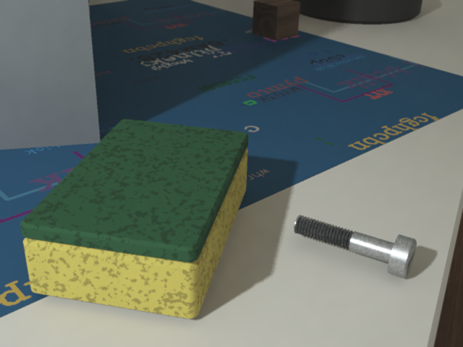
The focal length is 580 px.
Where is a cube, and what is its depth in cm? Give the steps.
Pixel: (275, 19)
Edge pixels: (252, 20), (298, 20)
Apparent size = 298 - 252 = 46 px
Actual size ≈ 4.0 cm
Depth = focal length × actual size / apparent size = 580 × 4.0 / 46 = 50.4 cm
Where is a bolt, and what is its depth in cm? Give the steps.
Pixel: (362, 243)
Edge pixels: (295, 224), (413, 259)
Apparent size = √((413 - 295)² + (259 - 224)²) = 123 px
Actual size ≈ 4.7 cm
Depth = focal length × actual size / apparent size = 580 × 4.7 / 123 = 22.2 cm
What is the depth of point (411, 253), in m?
0.212
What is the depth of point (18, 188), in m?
0.269
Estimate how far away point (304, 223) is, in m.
0.231
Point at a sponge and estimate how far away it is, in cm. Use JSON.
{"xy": [139, 218], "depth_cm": 19.4}
